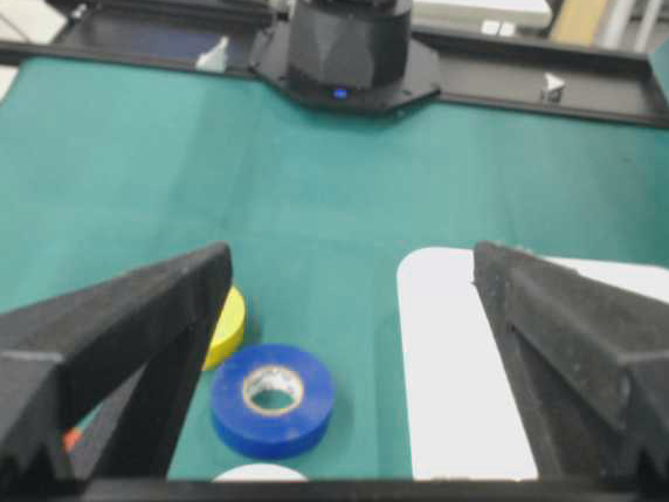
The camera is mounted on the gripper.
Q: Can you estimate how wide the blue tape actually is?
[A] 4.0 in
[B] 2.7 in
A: [B] 2.7 in
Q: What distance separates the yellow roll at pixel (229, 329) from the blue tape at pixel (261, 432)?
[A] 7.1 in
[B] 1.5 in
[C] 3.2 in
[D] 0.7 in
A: [C] 3.2 in
